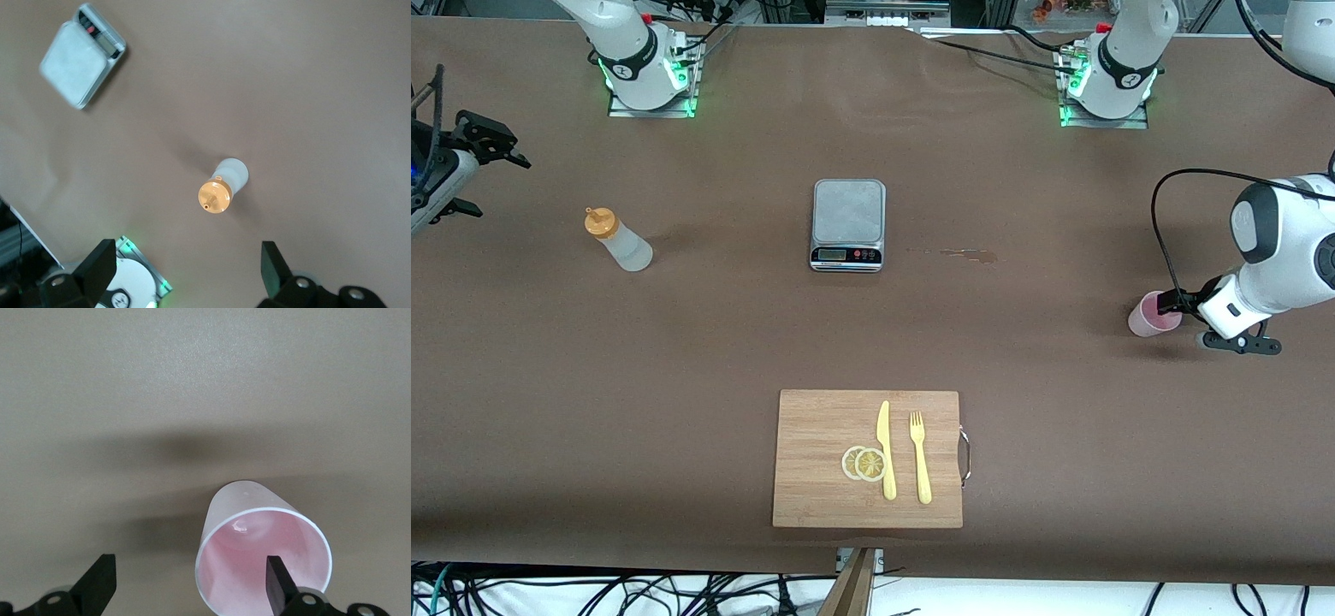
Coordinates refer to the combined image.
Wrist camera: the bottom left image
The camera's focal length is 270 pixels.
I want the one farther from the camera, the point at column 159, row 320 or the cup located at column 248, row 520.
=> the cup located at column 248, row 520
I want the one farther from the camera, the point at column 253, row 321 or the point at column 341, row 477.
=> the point at column 341, row 477
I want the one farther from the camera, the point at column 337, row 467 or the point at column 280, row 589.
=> the point at column 337, row 467
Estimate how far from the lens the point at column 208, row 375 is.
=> 0.197 metres
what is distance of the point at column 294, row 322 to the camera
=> 0.190 metres
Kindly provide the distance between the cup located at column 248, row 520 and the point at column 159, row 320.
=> 0.168 metres
